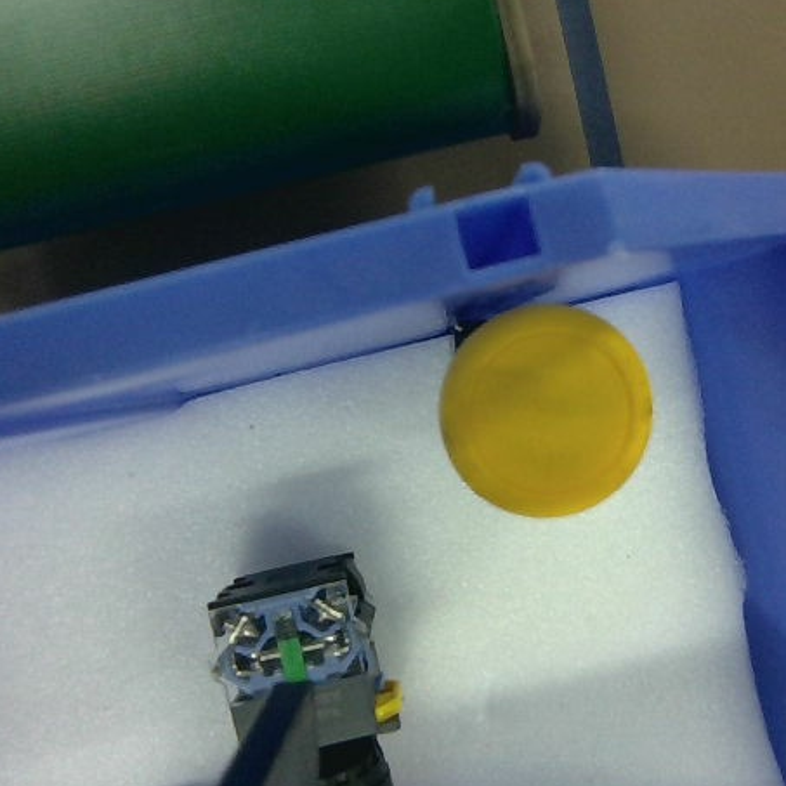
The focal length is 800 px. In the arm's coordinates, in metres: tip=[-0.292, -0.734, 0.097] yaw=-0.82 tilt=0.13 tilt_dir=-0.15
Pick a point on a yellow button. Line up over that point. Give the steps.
Yellow button: pixel (545, 399)
Spot straight below the gripper: (511, 615)
Error right in the image ~ -0.001 m
Error up in the image ~ 0.060 m
Image right, in the arm's axes = (cos(yaw), sin(yaw)) = (cos(-0.82), sin(-0.82)) = (0.682, -0.731)
Image up, in the arm's axes = (-sin(yaw), cos(yaw)) = (0.731, 0.682)
Move = error right * image right + error up * image up = -0.001 * (0.682, -0.731) + 0.060 * (0.731, 0.682) = (0.043, 0.042) m
New position = tip + move = (-0.292, -0.734) + (0.043, 0.042) = (-0.249, -0.692) m
Distance to move = sqrt(0.043**2 + 0.042**2) = 0.060 m
Lined up already (within 0.02 m)? 0.060 >= 0.02, so no
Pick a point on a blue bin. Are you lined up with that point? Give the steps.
Blue bin: pixel (368, 299)
Spot straight below the gripper: (511, 615)
Error right in the image ~ -0.032 m
Error up in the image ~ 0.075 m
Image right, in the arm's axes = (cos(yaw), sin(yaw)) = (cos(-0.82), sin(-0.82)) = (0.682, -0.731)
Image up, in the arm's axes = (-sin(yaw), cos(yaw)) = (0.731, 0.682)
Move = error right * image right + error up * image up = -0.032 * (0.682, -0.731) + 0.075 * (0.731, 0.682) = (0.033, 0.075) m
New position = tip + move = (-0.292, -0.734) + (0.033, 0.075) = (-0.259, -0.659) m
Distance to move = sqrt(0.033**2 + 0.075**2) = 0.082 m
Lined up (within 0.02 m)? 0.082 >= 0.02, so no
